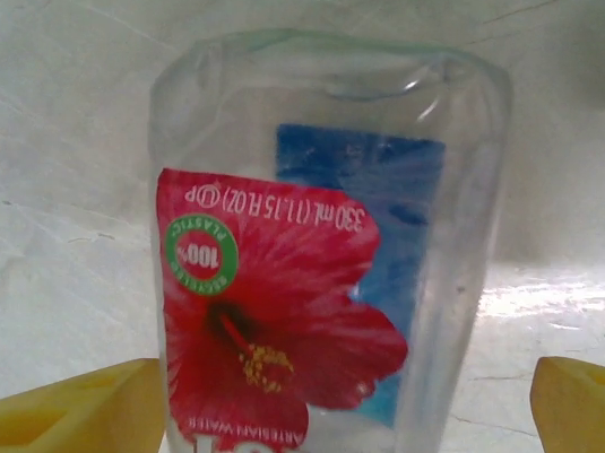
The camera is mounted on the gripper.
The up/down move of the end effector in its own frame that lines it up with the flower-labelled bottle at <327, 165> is 51 millimeters up.
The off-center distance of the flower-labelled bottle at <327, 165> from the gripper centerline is 3 millimeters left.
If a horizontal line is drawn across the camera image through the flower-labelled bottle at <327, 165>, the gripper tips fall below it.
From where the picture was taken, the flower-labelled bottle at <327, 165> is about 62 millimeters away.
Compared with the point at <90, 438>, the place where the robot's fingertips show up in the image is higher.
